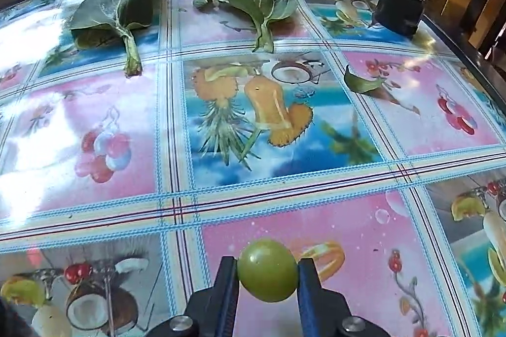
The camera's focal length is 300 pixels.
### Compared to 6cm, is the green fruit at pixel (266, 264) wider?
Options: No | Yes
No

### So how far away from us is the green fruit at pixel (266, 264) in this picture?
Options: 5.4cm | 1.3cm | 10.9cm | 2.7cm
10.9cm

